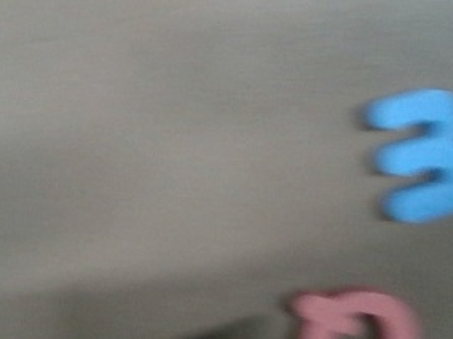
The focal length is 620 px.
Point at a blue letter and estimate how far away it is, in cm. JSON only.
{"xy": [441, 155], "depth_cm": 17.6}
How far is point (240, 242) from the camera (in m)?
0.180
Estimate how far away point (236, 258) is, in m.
0.181
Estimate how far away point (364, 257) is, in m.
0.185
